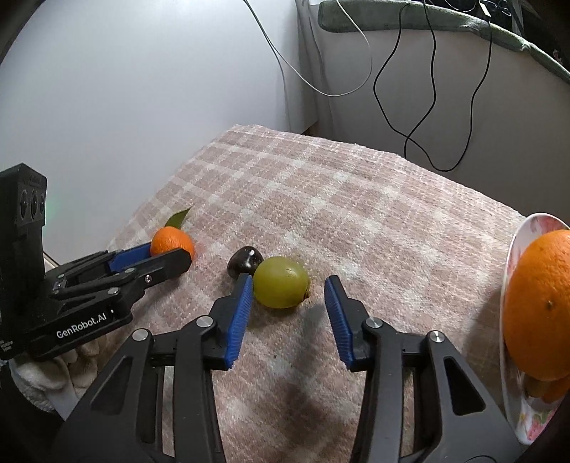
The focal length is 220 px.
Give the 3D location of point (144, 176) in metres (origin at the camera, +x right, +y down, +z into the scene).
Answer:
(-0.197, -0.067, 0.254)

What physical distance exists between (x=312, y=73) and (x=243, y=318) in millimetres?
537

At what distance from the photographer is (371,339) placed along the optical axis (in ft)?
0.219

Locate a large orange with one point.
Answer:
(541, 306)

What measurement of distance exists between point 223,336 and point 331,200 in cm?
13.7

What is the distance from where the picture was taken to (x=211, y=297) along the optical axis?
0.144 metres

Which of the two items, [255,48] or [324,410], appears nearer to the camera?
[324,410]

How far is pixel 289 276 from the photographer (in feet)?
0.386

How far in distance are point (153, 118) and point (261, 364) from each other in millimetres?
303

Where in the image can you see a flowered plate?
(513,249)

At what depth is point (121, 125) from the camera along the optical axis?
197mm

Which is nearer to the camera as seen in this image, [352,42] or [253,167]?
[253,167]

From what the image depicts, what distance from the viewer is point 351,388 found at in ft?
0.301

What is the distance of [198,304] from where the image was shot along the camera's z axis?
0.142 metres

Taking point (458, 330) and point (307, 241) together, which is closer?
point (458, 330)

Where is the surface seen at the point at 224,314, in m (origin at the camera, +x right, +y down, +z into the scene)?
(-0.025, 0.037, 0.082)

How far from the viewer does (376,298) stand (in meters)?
0.122

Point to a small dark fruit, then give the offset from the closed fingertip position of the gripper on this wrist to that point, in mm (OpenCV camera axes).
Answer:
[245, 261], offset (-27, -13, 10)

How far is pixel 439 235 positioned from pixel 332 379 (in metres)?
0.124

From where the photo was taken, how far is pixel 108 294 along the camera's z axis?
7.9 cm

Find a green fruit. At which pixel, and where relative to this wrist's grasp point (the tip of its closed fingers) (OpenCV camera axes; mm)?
[281,282], offset (-4, -5, -13)
